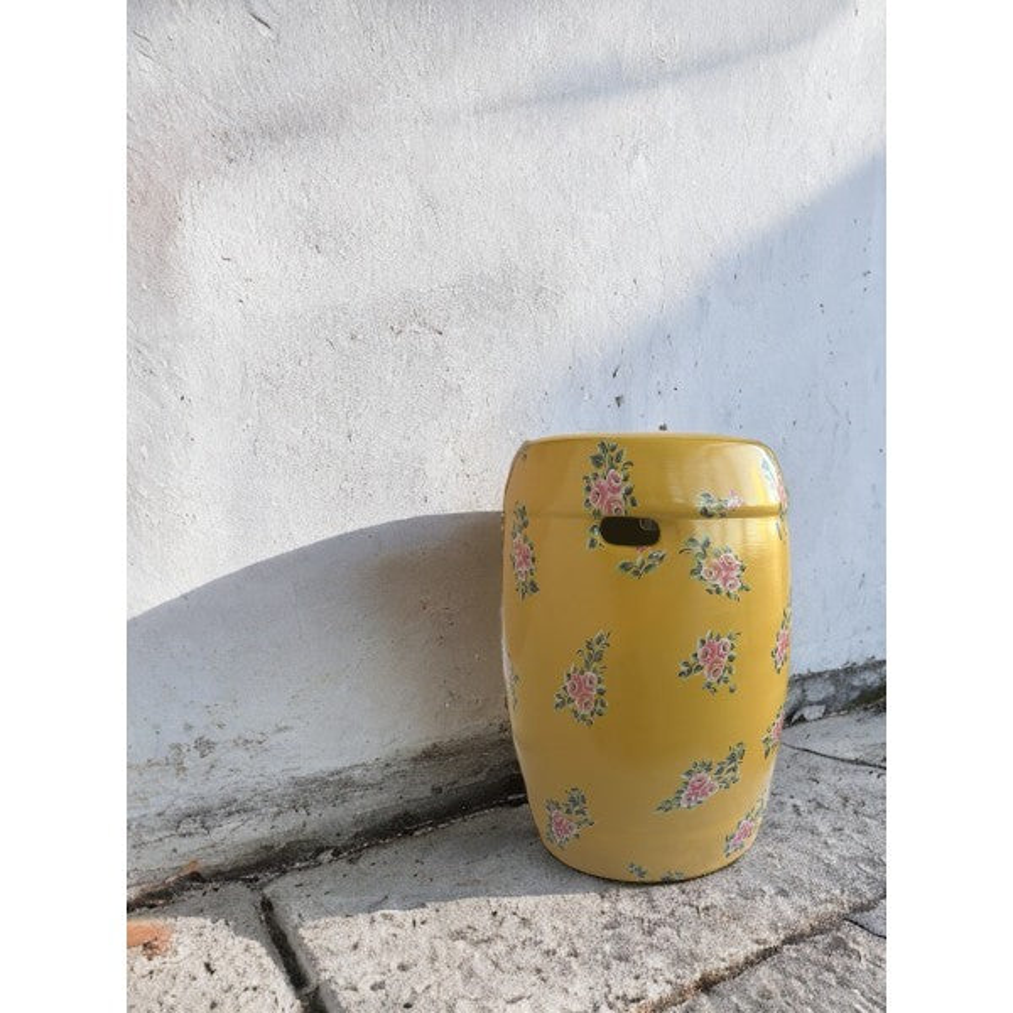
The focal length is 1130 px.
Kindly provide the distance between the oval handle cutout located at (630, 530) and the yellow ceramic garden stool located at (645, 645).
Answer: They're about 13.9 cm apart.
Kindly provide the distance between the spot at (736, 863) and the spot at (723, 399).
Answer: They're about 62.7 cm apart.
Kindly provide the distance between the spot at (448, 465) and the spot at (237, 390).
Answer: They're about 26.2 cm apart.
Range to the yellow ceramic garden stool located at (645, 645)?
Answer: Maybe 111.8 cm.
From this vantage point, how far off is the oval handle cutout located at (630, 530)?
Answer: 120.0 cm, roughly.
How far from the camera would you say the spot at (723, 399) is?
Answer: Close to 155.1 cm.
